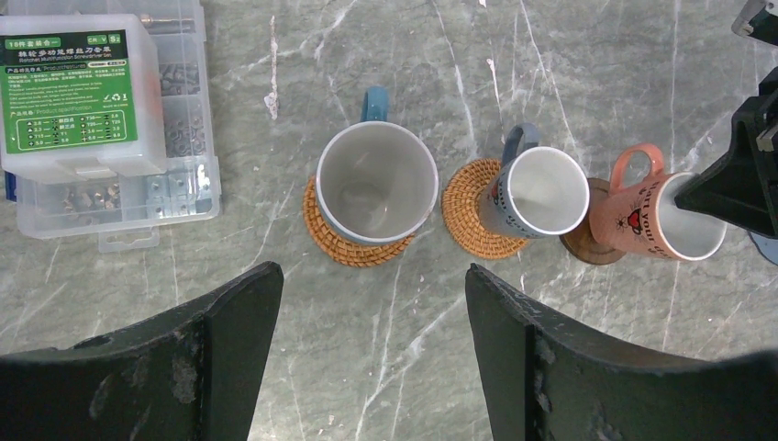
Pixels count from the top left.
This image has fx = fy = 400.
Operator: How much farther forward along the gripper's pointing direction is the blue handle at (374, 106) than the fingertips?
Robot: Close to 6.6 inches.
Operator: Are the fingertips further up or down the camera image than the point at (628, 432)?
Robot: The fingertips are further up in the camera image.
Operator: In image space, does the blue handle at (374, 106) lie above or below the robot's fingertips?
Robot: In the picture, the blue handle at (374, 106) is above the robot's fingertips.
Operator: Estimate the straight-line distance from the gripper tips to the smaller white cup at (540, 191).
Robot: Approximately 9.6 inches.
